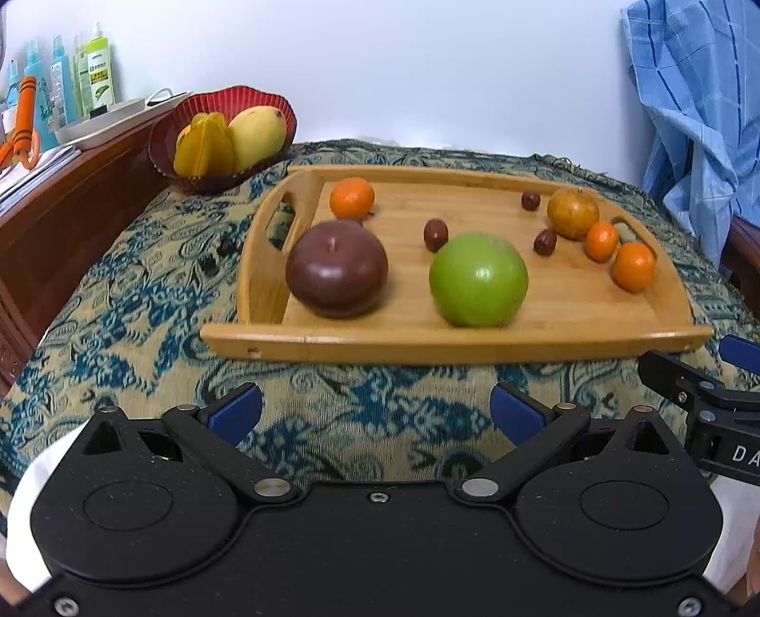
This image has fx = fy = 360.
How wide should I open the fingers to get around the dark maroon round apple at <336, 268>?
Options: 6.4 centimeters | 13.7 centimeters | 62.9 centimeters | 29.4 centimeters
6.4 centimeters
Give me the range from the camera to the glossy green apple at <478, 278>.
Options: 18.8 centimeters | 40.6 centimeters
18.8 centimeters
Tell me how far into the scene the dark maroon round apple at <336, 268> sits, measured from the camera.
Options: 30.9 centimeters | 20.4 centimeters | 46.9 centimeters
20.4 centimeters
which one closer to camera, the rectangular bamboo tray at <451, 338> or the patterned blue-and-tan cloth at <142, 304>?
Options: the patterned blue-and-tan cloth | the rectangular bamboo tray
the rectangular bamboo tray
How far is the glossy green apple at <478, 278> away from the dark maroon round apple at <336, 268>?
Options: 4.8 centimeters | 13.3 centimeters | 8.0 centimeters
8.0 centimeters
